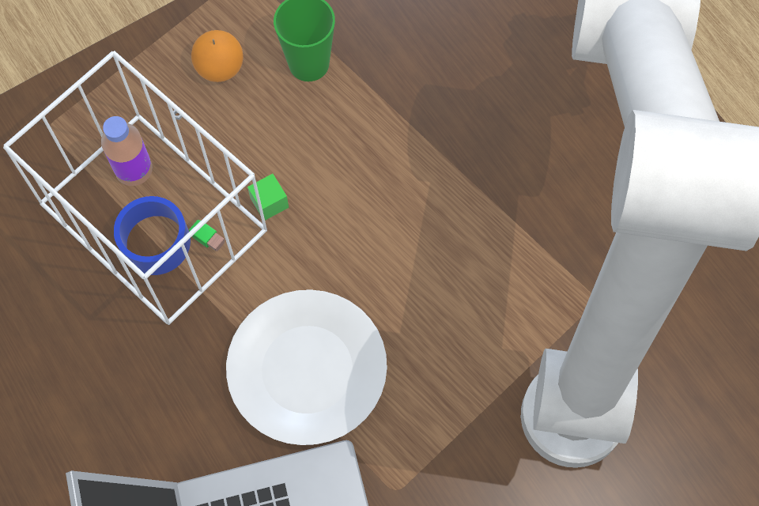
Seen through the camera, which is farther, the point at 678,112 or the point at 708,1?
the point at 708,1

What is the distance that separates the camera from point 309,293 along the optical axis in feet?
5.182

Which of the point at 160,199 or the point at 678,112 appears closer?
the point at 678,112

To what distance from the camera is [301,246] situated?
5.329 ft

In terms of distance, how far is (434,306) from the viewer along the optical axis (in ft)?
5.229

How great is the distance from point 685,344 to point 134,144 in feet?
2.445

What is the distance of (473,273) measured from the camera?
1.610m

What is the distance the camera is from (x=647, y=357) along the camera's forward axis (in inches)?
61.76

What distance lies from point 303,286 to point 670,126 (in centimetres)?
74.6

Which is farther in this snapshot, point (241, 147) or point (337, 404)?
point (241, 147)

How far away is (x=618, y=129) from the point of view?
1.685 meters

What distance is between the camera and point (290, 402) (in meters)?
1.544

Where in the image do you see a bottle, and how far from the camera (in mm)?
(126, 152), 1572 mm

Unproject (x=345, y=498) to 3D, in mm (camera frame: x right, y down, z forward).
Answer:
(-42, 296, 1493)

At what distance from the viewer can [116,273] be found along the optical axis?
1601 millimetres

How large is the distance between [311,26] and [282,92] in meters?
0.098

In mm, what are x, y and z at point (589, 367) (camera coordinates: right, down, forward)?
(216, 118, 1276)

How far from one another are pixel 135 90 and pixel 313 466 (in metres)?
0.583
